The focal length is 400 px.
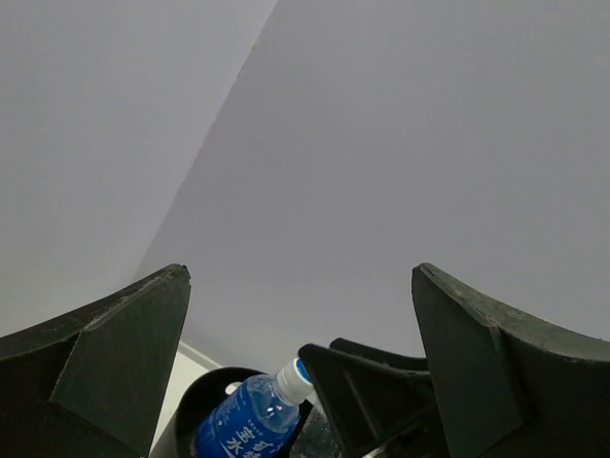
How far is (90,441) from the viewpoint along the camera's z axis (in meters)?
0.086

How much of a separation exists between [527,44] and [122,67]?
0.585 meters

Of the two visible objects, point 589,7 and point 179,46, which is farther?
point 589,7

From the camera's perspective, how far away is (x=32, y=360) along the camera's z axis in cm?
6.9

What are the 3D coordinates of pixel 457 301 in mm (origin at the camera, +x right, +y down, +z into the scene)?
(40, 19, 105)

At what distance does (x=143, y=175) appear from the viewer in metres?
0.592

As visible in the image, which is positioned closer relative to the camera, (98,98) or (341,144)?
(98,98)

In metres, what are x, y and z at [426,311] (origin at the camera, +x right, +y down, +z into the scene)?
(0.041, 0.028, 0.136)

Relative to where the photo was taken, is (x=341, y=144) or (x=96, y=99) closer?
(x=96, y=99)

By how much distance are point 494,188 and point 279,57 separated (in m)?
0.429

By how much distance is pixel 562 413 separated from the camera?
0.200ft

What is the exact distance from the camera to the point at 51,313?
0.555 meters

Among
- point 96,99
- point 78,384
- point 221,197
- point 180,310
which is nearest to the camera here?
point 78,384

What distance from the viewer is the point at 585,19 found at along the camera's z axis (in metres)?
0.593

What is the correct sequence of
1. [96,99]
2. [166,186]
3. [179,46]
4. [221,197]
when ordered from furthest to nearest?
[221,197]
[166,186]
[179,46]
[96,99]

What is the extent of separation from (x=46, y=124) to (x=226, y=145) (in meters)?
0.371

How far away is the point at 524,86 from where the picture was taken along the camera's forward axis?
2.070 feet

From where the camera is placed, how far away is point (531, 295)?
2.343ft

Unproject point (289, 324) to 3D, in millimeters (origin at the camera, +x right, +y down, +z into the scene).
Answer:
(-30, 188, 793)

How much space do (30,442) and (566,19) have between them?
77.8 cm

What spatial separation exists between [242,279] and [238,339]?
0.425 ft

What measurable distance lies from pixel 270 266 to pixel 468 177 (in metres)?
0.391

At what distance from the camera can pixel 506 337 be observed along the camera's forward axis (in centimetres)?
8.0
